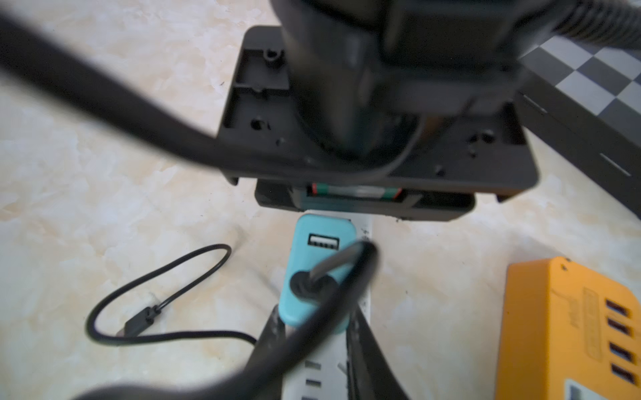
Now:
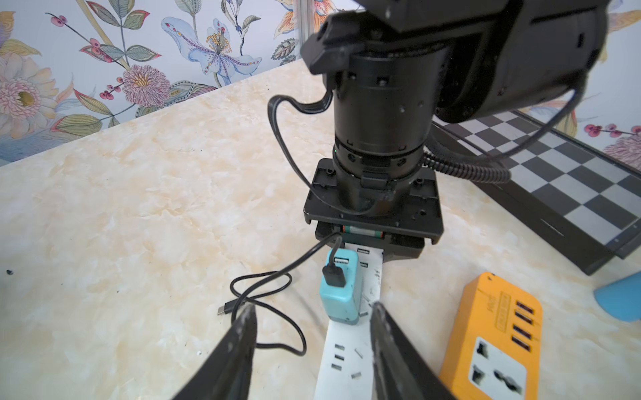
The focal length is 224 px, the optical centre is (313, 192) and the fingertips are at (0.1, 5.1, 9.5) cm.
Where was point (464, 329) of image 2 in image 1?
[544, 366]
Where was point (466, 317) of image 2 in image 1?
[542, 343]
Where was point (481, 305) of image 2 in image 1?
[561, 317]
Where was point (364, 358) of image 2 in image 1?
out of view
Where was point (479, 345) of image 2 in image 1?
[571, 393]
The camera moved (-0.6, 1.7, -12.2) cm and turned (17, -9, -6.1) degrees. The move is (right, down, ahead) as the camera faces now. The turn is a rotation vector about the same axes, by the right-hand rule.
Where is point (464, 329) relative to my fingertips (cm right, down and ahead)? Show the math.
In image 1: (544, 366)
Lens distortion: small
Corrected for the turn = (544, 366) rotated by (-17, 9, 6.1) degrees = (741, 649)
Parallax in y = 649 − 329 = 320 px
Pixels from centre = 649 − 192 = 457 px
Depth = (focal length × move down − pixels from centre × move ahead) ÷ parallax = (224 × 1.7 − 457 × (-12.2)) ÷ 320 = (380.8 − (-5575.4)) ÷ 320 = 5956.2 ÷ 320 = 18.6 cm
Right of the camera ≈ 12.7 cm
Down from the camera ≈ 10.7 cm
Offset = (right, down, depth) − fingertips = (12.7, 10.7, 18.6) − (0.1, 5.1, 9.5) = (12.6, 5.6, 9.1) cm
Between the fingers? no
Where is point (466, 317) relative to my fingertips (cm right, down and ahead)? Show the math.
In image 1: (542, 343)
Lens distortion: small
Corrected for the turn = (542, 343) rotated by (-17, 9, 6.1) degrees = (721, 587)
Parallax in y = 587 − 317 = 270 px
Pixels from centre = 587 − 192 = 395 px
Depth = (focal length × move down − pixels from centre × move ahead) ÷ parallax = (224 × 1.7 − 395 × (-12.2)) ÷ 270 = (380.8 − (-4819)) ÷ 270 = 5199.8 ÷ 270 = 19.3 cm
Right of the camera ≈ 13.3 cm
Down from the camera ≈ 10.1 cm
Offset = (right, down, depth) − fingertips = (13.3, 10.1, 19.3) − (0.1, 5.1, 9.5) = (13.2, 5.0, 9.8) cm
Between the fingers? no
